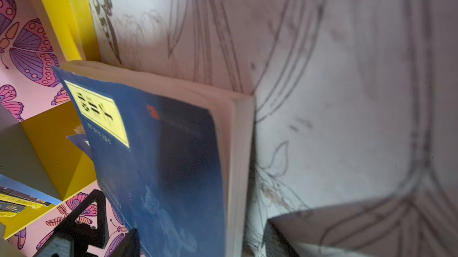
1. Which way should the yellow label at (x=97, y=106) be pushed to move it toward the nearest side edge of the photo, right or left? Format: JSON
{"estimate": "left"}
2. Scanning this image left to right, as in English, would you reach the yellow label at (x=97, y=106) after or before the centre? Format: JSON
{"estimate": "before"}
